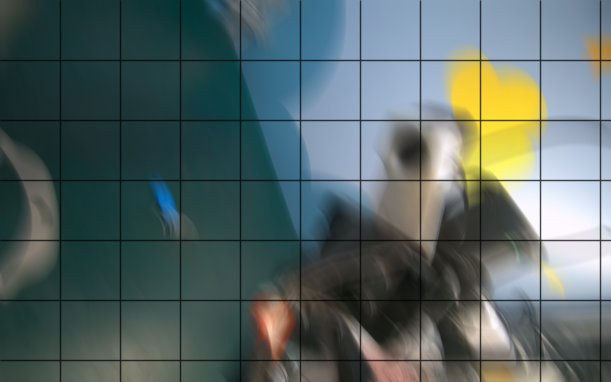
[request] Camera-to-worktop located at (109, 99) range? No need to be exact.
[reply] Around 28 centimetres.
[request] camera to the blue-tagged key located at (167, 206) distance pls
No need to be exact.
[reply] 32 centimetres from the camera.
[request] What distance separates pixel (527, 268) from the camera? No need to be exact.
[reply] I'd estimate 57 centimetres.
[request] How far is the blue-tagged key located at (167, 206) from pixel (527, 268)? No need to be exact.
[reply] The distance is about 85 centimetres.
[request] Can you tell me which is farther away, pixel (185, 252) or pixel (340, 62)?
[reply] Pixel (340, 62) is further.
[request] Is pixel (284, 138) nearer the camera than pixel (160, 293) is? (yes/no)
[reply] No
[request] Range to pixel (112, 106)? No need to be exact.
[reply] 29 centimetres.
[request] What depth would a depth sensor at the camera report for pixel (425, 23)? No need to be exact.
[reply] I'd estimate 50 centimetres.
